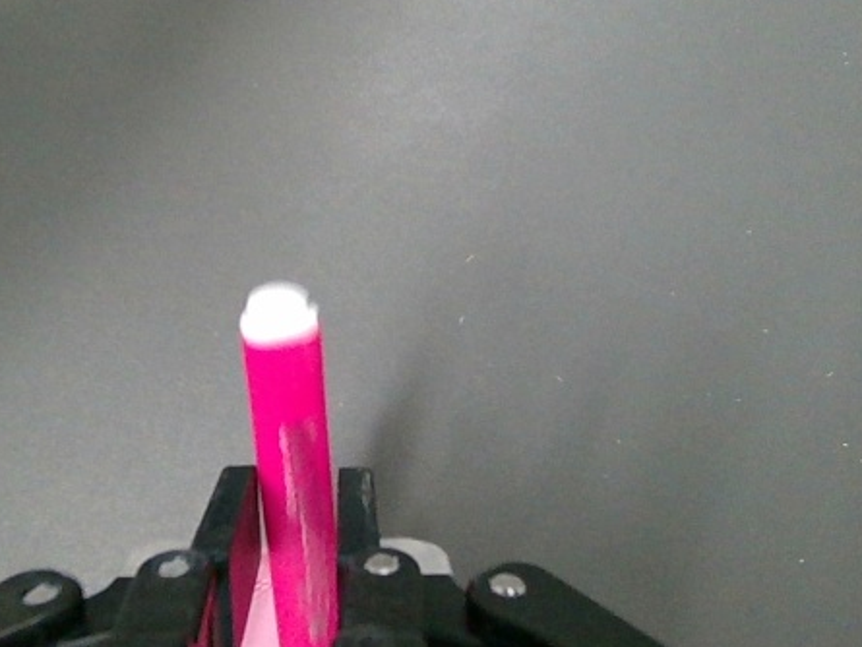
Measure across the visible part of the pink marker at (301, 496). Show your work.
Real size ≈ 1.3 cm
Endpoints: (262, 501), (332, 493)
Size in the image = √((332 - 262)² + (501 - 493)²) = 70 px
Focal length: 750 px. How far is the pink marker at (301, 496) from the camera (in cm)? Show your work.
Depth = focal length × real size / size in the image = 750 × 1.3 / 70 = 13.9 cm
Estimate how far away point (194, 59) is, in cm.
34.3
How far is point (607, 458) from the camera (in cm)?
28.1
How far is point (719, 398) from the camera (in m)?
0.292
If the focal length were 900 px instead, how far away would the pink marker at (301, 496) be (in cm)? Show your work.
Depth = focal length × real size / size in the image = 900 × 1.3 / 70 = 16.7 cm
